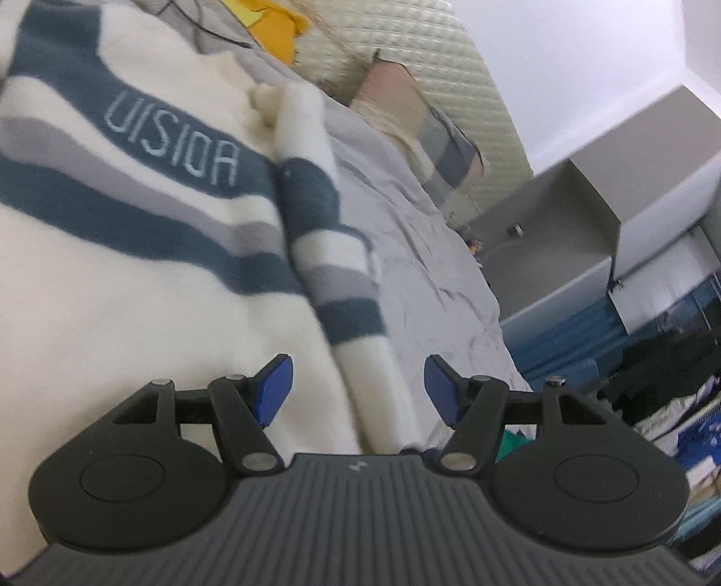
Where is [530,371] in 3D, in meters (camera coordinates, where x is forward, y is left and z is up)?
(2.350, -1.282, -0.661)

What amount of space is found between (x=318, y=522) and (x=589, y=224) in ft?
6.746

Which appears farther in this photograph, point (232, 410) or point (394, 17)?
point (394, 17)

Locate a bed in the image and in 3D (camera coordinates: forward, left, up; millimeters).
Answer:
[405,235], at (689, -84, 103)

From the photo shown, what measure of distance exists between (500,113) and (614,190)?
714 mm

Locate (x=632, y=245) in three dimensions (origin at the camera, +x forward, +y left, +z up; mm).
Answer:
(1438, -1484, 220)

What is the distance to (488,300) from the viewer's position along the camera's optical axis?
1.122 metres

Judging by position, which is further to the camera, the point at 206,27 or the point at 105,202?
the point at 206,27

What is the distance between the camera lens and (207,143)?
24.8 cm

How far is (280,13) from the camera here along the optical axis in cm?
60.9

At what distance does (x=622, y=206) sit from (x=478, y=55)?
3.188ft

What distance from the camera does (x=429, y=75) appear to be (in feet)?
3.113

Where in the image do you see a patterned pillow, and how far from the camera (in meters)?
[432, 131], 1.019 meters

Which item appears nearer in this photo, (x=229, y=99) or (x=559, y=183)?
(x=229, y=99)

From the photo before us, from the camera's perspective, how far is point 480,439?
68 mm

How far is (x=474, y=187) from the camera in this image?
1.443 metres

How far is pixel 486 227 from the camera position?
1771 millimetres

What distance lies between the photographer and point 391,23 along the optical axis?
0.787 m

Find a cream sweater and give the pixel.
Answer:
(112, 315)

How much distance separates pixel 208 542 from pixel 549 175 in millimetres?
1896
